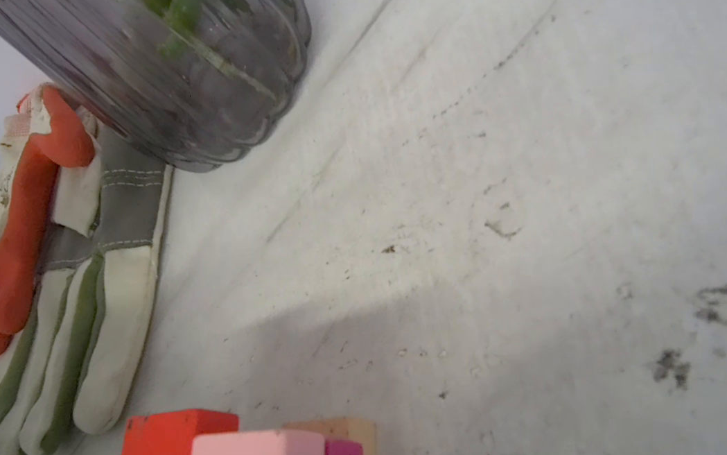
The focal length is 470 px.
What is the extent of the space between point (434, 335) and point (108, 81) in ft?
0.501

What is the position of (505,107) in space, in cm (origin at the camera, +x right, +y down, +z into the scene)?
(4.5, -3.5, 15.3)

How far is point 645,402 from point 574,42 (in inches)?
3.98

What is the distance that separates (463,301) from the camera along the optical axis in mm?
134

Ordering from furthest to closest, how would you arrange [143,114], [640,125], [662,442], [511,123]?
[143,114], [511,123], [640,125], [662,442]

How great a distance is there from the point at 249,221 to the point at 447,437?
121 millimetres

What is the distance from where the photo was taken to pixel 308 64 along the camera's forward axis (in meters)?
0.219

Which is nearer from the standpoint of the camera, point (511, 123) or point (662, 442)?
point (662, 442)

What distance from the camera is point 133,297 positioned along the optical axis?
0.703 feet

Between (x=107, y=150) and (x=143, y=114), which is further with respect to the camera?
(x=107, y=150)

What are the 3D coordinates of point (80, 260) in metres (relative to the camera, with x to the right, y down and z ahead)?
(-0.148, 0.017, 0.251)

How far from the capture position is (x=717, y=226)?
0.350 feet

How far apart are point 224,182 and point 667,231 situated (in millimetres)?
178

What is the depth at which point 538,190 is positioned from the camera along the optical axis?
135 millimetres

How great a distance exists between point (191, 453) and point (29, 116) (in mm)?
332

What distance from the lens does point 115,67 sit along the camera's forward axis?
0.186m

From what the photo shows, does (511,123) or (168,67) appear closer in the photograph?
(511,123)

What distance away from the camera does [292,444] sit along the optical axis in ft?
0.314

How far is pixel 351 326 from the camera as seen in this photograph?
15.2cm

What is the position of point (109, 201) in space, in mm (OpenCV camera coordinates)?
(-124, -11, 238)

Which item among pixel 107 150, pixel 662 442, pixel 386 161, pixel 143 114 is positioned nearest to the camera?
pixel 662 442

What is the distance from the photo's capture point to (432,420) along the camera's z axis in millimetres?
124

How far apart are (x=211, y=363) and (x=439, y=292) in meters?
0.098
